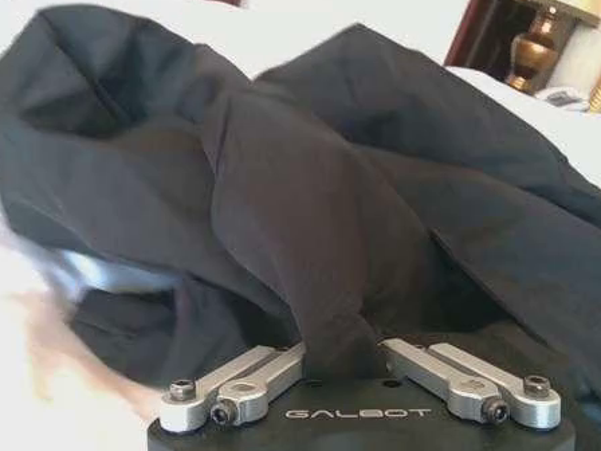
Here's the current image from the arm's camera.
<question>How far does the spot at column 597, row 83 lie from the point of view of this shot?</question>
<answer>about 95.3in</answer>
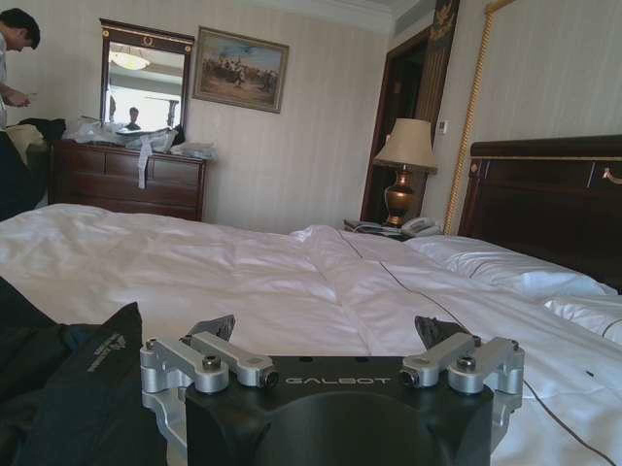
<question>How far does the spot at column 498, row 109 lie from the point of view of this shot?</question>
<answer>about 82.3in</answer>
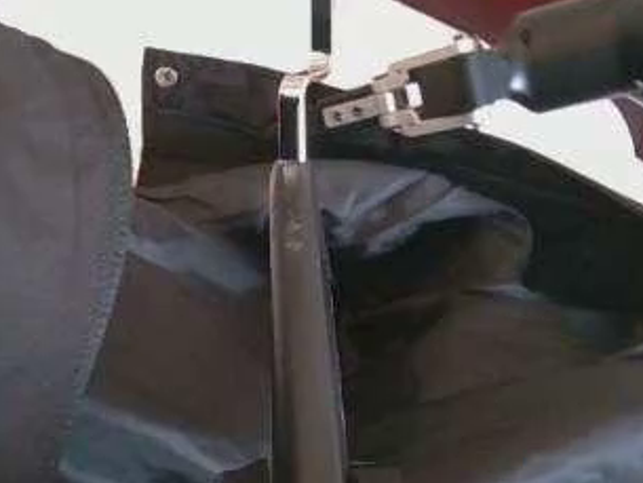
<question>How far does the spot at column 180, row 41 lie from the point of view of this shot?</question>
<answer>about 34.1in</answer>
